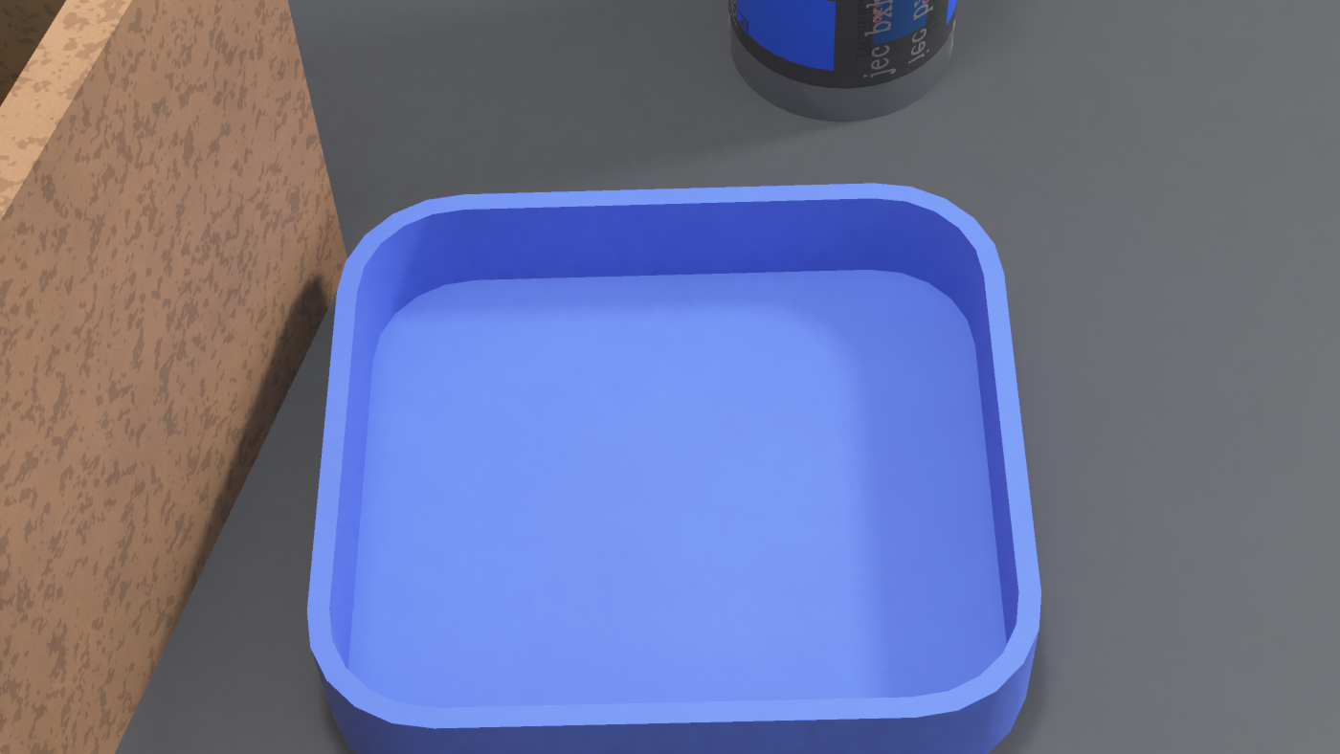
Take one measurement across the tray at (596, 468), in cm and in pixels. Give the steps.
Actual span: about 18.0 cm
Opposite edges: (321, 468), (1026, 468)
Span in the image = 1026 - 321 = 705 px
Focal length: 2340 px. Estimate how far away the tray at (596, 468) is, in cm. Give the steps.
Distance from the camera = focal length * actual span / span in the image = 2340 * 18.0 / 705 = 59.7 cm
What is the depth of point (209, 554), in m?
0.626
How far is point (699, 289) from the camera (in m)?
0.670
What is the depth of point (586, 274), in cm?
67.3
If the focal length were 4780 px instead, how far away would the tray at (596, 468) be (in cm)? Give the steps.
Distance from the camera = focal length * actual span / span in the image = 4780 * 18.0 / 705 = 122.0 cm
